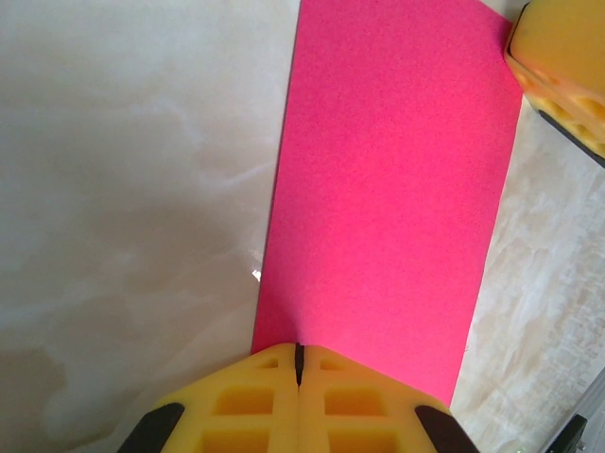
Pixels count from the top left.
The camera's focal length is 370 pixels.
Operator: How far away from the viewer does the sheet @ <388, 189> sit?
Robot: 9.7 cm.
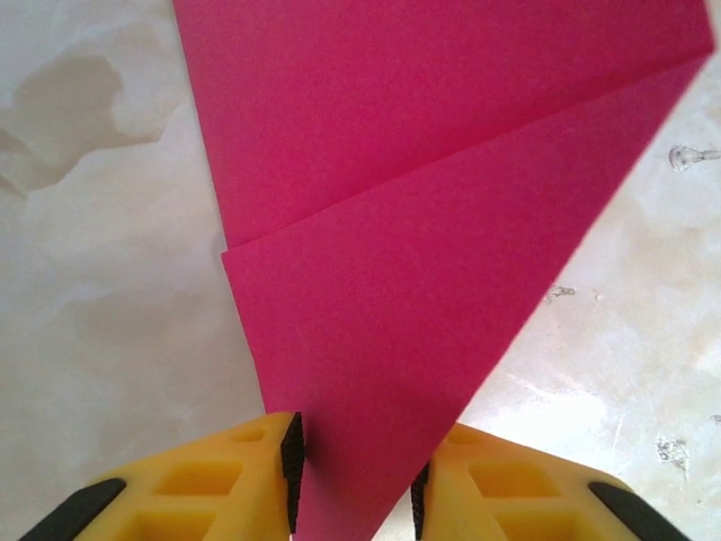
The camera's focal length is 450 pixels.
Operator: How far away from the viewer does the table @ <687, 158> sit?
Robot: 11.7 cm.
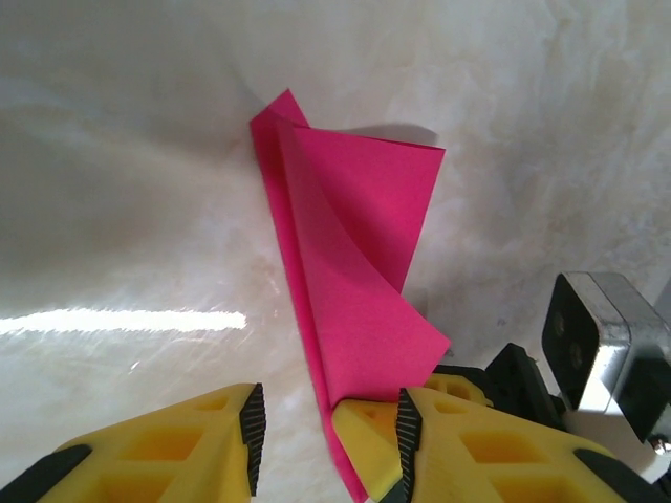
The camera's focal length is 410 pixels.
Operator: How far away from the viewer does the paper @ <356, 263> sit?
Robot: 13.5 cm.
